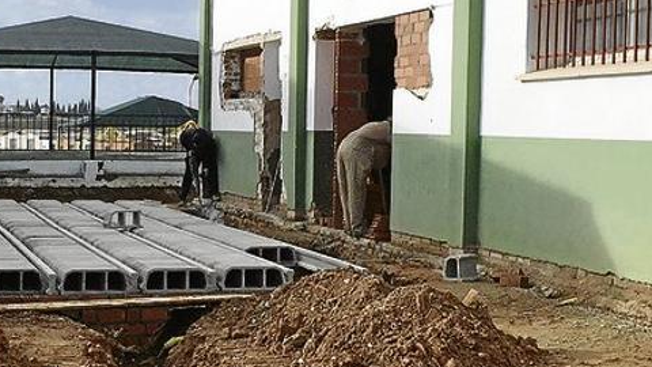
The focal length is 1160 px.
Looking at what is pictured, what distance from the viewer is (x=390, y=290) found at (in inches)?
317

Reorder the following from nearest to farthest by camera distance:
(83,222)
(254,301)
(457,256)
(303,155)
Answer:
(254,301), (457,256), (83,222), (303,155)

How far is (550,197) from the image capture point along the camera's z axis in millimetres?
9910

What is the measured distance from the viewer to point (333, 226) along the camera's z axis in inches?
578

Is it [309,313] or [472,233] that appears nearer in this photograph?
[309,313]

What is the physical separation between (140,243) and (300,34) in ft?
18.0

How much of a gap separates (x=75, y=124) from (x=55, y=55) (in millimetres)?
10469

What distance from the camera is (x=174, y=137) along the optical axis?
110 feet

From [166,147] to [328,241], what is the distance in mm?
17220

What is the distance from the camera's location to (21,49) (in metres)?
23.5

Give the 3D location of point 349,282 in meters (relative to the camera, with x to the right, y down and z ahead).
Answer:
(0.17, 0.69, 8.17)

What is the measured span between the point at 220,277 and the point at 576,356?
3.00m

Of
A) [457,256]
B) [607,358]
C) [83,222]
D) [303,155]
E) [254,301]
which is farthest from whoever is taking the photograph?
[303,155]

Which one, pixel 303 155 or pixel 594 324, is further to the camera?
pixel 303 155

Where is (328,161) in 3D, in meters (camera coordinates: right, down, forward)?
(0.02, -0.29, 15.12)

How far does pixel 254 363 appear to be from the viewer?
7114mm

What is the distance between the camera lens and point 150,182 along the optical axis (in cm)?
2210

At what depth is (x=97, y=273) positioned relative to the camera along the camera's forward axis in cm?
892

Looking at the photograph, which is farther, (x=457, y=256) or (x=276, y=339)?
(x=457, y=256)

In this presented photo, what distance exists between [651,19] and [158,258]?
4281 mm

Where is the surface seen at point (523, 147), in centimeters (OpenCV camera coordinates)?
(173, -32, 1031)

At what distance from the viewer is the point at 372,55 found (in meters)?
15.0

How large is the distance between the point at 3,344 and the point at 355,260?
5672 mm
